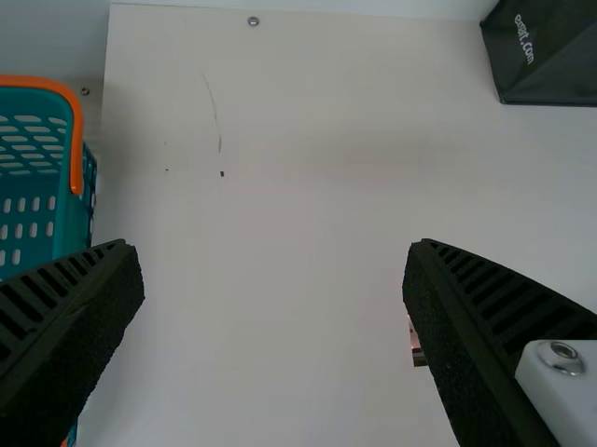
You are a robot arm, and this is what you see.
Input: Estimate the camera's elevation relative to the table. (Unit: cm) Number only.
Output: 37.2
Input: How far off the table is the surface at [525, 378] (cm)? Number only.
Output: 30.8
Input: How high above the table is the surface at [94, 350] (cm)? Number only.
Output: 27.5
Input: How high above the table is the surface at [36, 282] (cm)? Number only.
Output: 27.8
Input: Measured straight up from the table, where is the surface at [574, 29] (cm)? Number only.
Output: 11.5
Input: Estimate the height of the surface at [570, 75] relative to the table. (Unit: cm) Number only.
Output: 5.9
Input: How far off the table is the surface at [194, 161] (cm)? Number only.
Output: 0.0
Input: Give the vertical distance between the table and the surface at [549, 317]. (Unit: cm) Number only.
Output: 30.1
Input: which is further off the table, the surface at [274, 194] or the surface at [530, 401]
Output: surface at [530, 401]
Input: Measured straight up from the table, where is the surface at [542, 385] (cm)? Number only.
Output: 31.2
